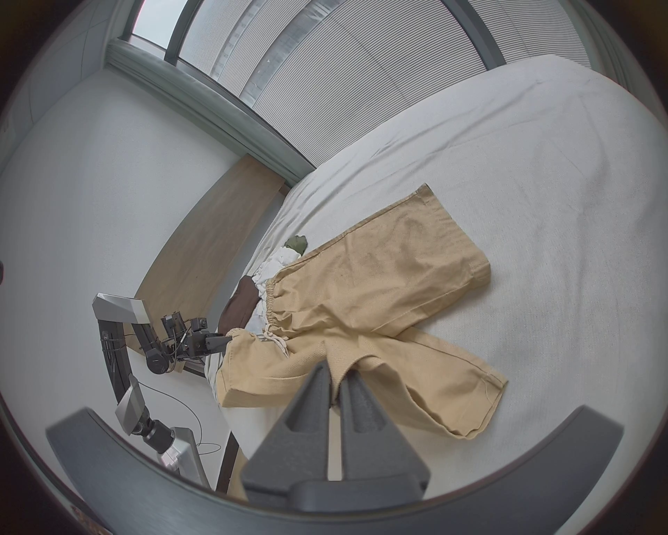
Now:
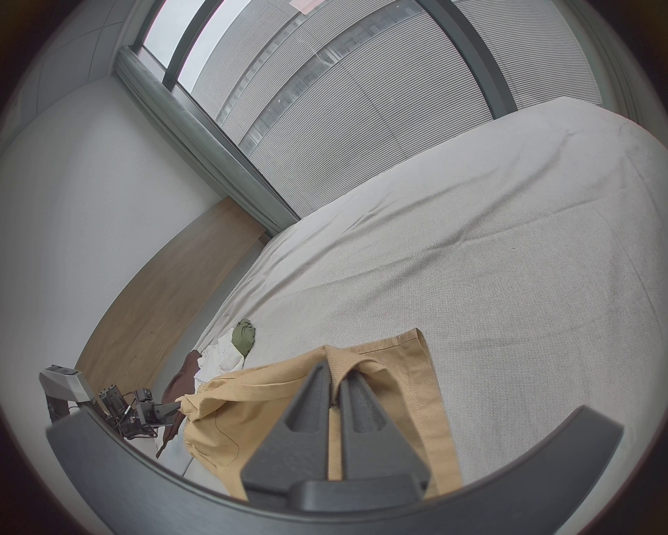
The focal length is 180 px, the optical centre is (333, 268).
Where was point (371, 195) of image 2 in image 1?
[384, 135]
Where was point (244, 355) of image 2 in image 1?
[301, 253]
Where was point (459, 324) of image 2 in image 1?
[447, 180]
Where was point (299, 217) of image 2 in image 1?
[315, 166]
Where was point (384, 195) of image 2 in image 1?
[395, 133]
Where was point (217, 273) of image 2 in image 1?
[249, 220]
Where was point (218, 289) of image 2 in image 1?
[251, 235]
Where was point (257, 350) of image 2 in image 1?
[312, 246]
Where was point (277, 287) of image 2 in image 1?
[316, 208]
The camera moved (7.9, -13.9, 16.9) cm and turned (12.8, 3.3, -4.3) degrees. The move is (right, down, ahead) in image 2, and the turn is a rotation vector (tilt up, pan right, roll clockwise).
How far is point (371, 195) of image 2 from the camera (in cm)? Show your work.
Match in image 1: (384, 135)
Lens distortion: too large to triangulate
Depth ≈ 61.3 cm
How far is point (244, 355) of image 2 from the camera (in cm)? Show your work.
Match in image 1: (301, 253)
Lens distortion: too large to triangulate
Depth ≈ 38.9 cm
